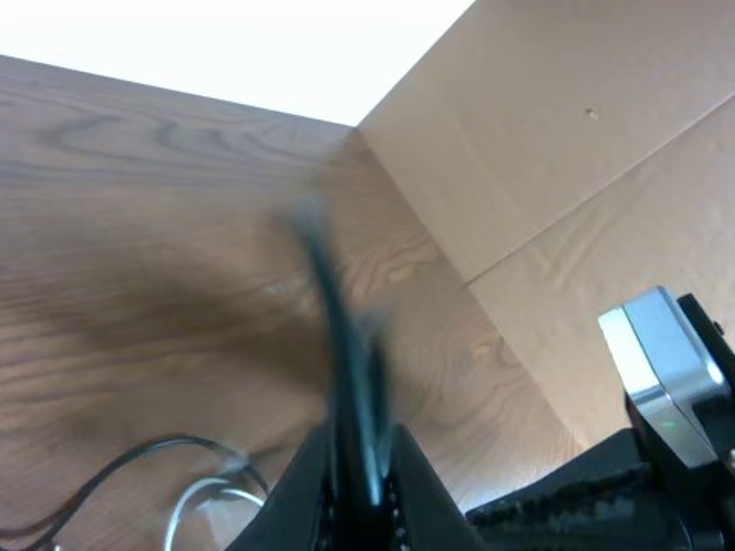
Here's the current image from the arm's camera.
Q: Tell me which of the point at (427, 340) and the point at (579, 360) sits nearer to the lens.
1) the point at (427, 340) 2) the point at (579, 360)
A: 1
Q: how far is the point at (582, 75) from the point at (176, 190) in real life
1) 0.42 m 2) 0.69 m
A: 2
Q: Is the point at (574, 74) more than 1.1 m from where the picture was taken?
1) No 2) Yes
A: 1
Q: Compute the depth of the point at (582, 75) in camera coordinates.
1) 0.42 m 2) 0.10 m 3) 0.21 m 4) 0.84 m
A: 4
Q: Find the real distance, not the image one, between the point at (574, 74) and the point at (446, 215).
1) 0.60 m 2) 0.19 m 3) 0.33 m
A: 3
